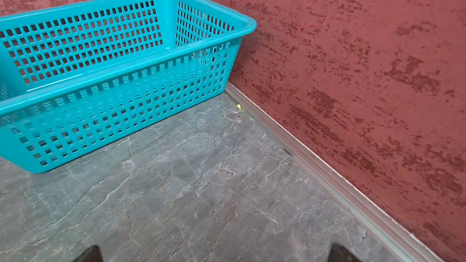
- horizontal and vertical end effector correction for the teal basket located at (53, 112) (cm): 14.6 to the left, 0.4 up
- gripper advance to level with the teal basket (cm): 13.9
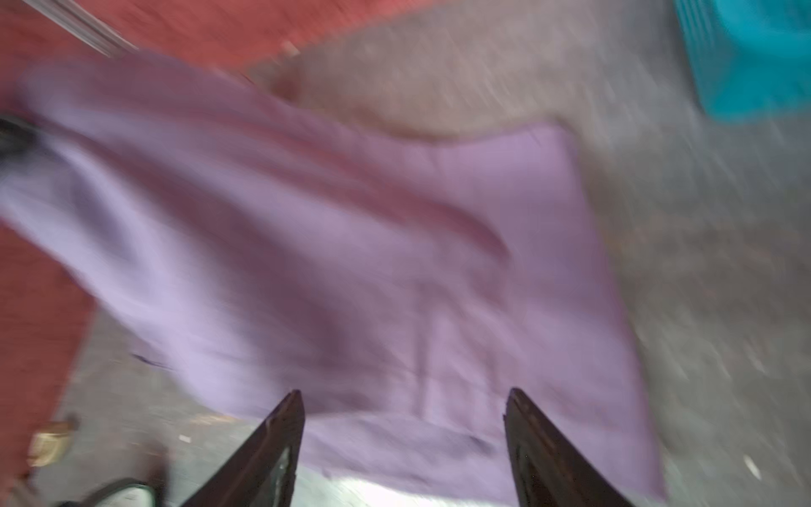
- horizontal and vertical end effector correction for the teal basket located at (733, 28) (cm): 17.6 to the right, 11.6 up
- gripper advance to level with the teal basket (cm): 11.8
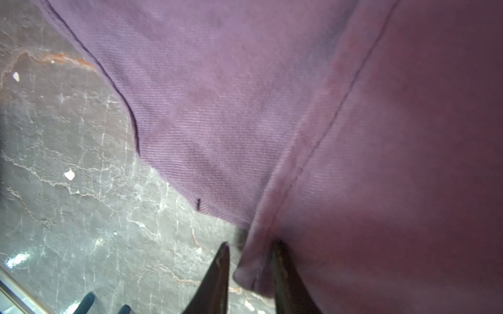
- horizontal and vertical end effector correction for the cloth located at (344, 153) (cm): 4.3 to the right, 5.3 up
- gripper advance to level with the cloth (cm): 0.7
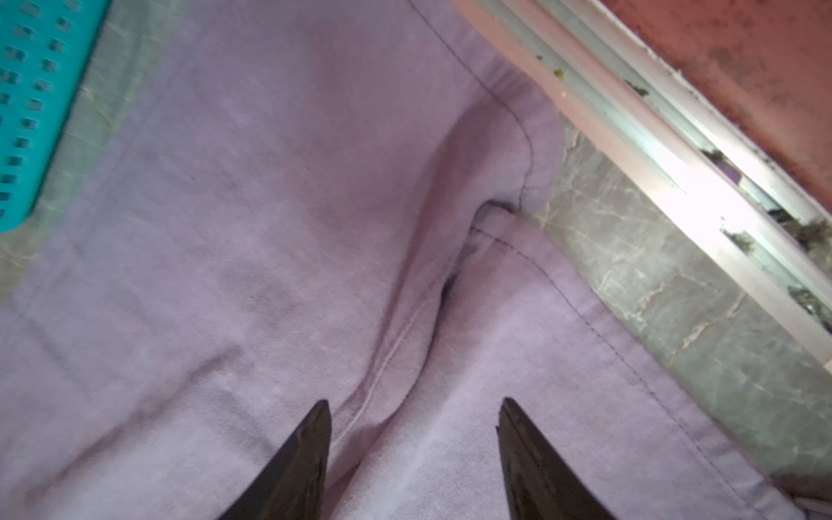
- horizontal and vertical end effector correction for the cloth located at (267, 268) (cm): 7.9 to the left, 0.6 up
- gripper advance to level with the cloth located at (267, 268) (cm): 8.3
